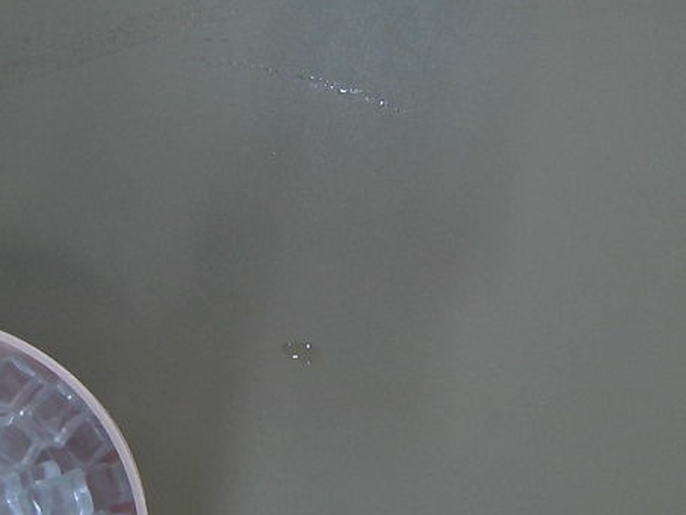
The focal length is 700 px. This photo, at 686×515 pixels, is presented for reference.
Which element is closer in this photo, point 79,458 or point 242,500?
point 79,458

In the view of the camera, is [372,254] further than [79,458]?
Yes

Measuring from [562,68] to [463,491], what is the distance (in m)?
0.26

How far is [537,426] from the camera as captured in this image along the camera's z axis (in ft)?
1.29

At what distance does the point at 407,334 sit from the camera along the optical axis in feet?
1.30

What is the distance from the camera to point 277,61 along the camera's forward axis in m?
0.41

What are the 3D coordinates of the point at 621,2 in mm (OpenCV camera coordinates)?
(171, -157, 440)

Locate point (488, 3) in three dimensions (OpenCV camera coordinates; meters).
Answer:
(0.088, -0.153, 0.432)

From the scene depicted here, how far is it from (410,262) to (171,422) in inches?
6.32

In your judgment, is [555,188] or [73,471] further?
[555,188]

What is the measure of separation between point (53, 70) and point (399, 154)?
0.20 m

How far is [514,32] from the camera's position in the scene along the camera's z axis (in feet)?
1.41

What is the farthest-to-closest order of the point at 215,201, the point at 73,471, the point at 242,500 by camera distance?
the point at 215,201, the point at 242,500, the point at 73,471

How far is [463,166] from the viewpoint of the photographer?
414 millimetres

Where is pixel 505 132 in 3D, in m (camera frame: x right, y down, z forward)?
(0.096, -0.074, 0.420)

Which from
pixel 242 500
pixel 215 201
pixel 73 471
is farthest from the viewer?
pixel 215 201

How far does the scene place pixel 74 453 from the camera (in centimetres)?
31.8

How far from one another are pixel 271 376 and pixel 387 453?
7.8cm

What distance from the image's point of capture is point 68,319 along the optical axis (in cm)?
38.2

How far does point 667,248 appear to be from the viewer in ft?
1.37

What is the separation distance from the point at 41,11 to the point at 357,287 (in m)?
0.24

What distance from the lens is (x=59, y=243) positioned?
387mm

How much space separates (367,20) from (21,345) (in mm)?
268
